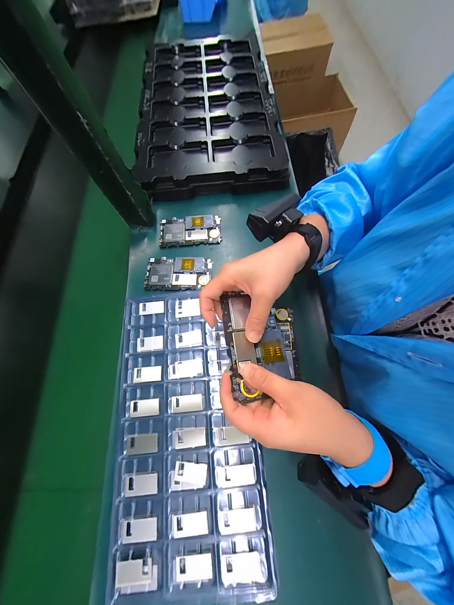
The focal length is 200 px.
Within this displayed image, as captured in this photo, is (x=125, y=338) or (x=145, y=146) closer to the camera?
(x=125, y=338)

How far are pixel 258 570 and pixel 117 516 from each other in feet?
0.613

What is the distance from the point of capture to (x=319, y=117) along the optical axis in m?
0.871

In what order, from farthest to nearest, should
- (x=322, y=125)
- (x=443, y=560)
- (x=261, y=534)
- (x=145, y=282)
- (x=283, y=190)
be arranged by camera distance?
(x=322, y=125), (x=283, y=190), (x=145, y=282), (x=261, y=534), (x=443, y=560)

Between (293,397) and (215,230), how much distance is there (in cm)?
33.0

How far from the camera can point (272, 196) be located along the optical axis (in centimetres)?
42.5

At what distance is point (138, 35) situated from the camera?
1.822 feet

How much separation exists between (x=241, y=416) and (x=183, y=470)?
0.560 feet

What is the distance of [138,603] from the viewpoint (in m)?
0.228

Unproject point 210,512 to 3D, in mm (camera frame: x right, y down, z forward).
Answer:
(-21, 274, 256)

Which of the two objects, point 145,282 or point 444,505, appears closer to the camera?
point 444,505

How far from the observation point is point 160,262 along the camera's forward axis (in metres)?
0.378

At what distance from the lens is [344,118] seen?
91.5cm

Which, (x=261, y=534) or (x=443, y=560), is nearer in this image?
(x=443, y=560)

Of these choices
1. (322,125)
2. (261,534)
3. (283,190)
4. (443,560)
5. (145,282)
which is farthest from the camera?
(322,125)

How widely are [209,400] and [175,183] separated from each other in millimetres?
414

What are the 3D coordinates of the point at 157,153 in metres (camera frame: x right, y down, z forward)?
(-0.155, -0.333, 0.436)

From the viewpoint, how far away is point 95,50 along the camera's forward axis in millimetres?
743

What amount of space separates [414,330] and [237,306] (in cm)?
17.2

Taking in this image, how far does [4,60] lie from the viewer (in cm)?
18.3

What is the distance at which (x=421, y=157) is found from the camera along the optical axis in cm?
16.8

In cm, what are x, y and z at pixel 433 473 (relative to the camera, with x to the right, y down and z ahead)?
(18.4, 15.2, 17.4)

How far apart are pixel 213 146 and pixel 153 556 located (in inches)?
27.28
